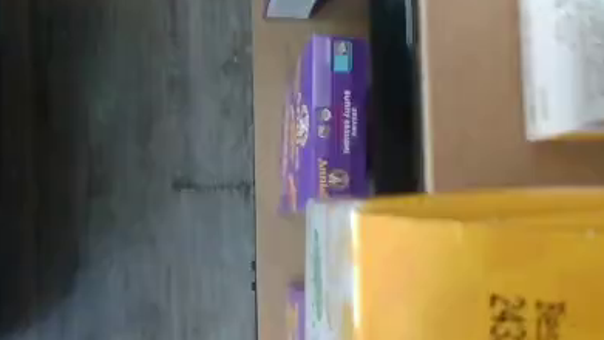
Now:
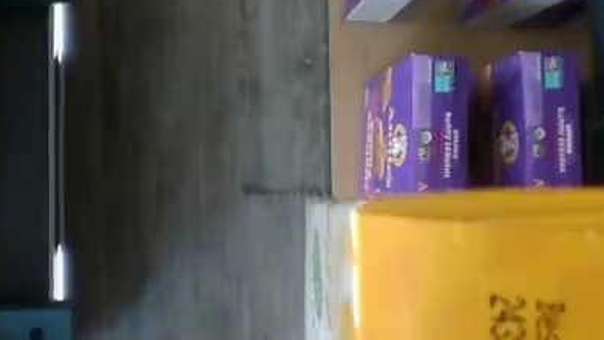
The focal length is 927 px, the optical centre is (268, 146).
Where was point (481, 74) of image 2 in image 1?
hidden
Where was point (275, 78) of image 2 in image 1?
[204, 76]
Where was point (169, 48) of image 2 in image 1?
[99, 47]
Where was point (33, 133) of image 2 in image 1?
out of view
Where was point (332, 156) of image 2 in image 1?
[256, 149]
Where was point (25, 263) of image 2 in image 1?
out of view
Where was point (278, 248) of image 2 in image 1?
[207, 242]
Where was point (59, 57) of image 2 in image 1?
out of view
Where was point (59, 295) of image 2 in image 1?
out of view
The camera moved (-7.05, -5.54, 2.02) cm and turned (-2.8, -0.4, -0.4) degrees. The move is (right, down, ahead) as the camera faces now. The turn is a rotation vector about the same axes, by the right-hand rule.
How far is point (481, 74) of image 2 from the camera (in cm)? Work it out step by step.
Same point in image 1: hidden, so can't triangulate
Estimated depth ≈ 82.6 cm
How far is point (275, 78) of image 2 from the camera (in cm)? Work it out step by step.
Same point in image 1: (204, 76)
Lens distortion: small
With the camera's turn undone = (204, 76) rotated by (2.8, 0.4, 0.4) degrees = (211, 30)
Parallax in x = 211 - 275 = -64 px
Pixels from centre = 211 - 268 = -57 px
Depth = (focal length * move right - pixels from centre * move ahead) / parallax = (927 * (-7.05) - (-57) * 2.02) / (-64) = (-6535.35 - (-115.14)) / (-64) = -6420.21 / (-64) = 100.3 cm
